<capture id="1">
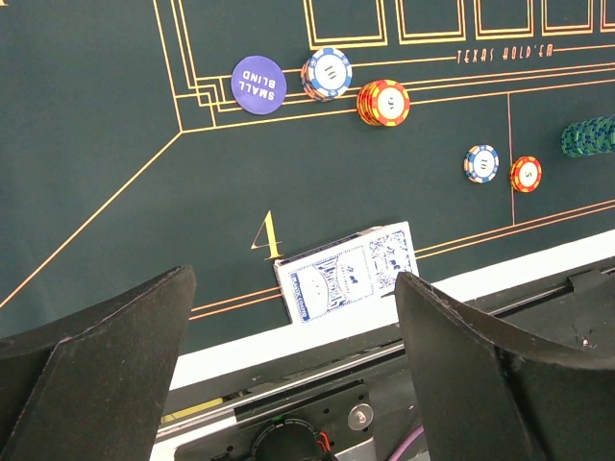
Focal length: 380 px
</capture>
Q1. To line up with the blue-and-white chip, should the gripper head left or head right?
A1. right

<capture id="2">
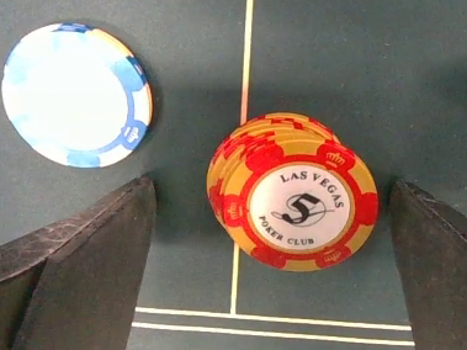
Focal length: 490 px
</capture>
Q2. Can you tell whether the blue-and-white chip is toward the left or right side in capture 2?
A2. left

